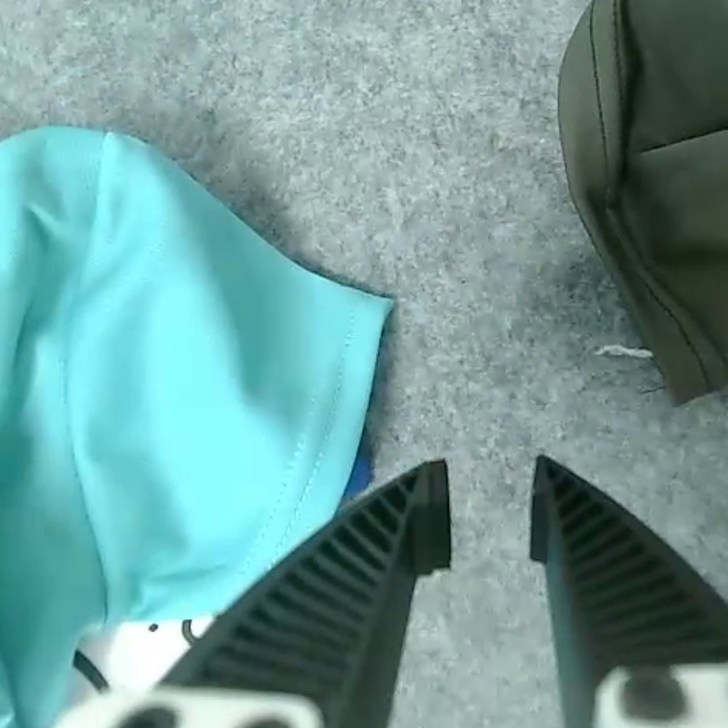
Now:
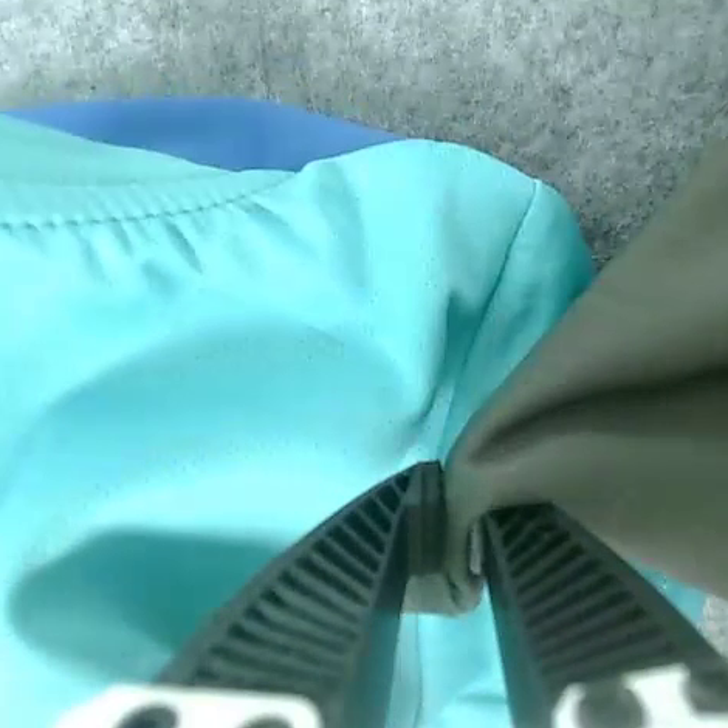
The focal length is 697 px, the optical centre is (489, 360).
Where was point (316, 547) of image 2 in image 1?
on the gripper
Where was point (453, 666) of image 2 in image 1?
[132, 535]
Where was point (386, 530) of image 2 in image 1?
on the gripper
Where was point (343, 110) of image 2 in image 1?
hidden
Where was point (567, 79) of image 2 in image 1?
[207, 101]
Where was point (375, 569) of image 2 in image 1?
on the gripper
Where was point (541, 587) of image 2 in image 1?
on the gripper
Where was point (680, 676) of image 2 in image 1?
on the gripper
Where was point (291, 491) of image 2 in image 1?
out of view
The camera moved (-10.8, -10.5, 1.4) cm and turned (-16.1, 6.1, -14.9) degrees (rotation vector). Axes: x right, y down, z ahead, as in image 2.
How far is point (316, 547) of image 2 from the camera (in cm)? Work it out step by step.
In image 1: it moves with the camera, so can't triangulate
Depth ≈ 10.2 cm
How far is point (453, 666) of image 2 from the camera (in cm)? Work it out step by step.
In image 1: (132, 535)
Lens distortion: small
Corrected for the turn = (132, 535) rotated by (16.1, -6.1, 14.9) degrees = (28, 230)
Shift in y = 230 − 666 = -436 px
Pixels from centre = 230 − 360 = -130 px
Depth = (focal length × move down − pixels from centre × move ahead) ÷ shift = (697 × (-10.5) − (-130) × 1.4) ÷ (-436) = (-7318.5 − (-182)) ÷ (-436) = -7136.5 ÷ (-436) = 16.4 cm
